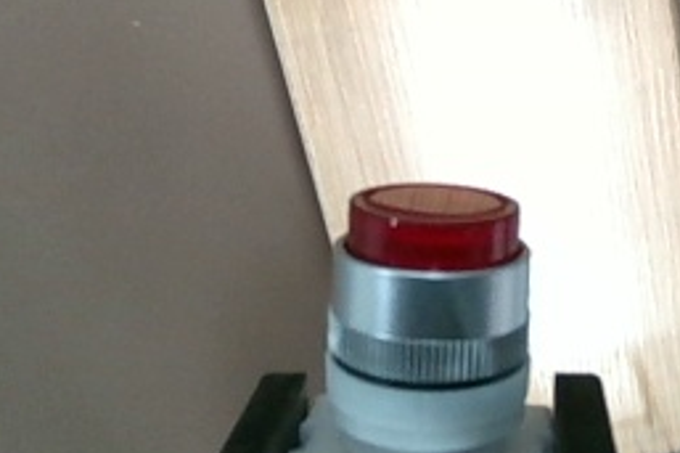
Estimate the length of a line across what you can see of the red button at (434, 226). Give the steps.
True span ≈ 2.2 cm
Edge pixels: (350, 226), (517, 226)
Apparent span = 517 − 350 = 167 px
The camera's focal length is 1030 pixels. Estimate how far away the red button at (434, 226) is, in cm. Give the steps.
Depth = focal length × true span ÷ apparent span = 1030 × 2.2 ÷ 167 = 13.6 cm
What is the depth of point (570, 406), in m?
0.148
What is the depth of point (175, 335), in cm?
59.0
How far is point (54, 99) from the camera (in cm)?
53.0
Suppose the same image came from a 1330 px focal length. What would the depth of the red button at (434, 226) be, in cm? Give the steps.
Depth = focal length × true span ÷ apparent span = 1330 × 2.2 ÷ 167 = 17.5 cm
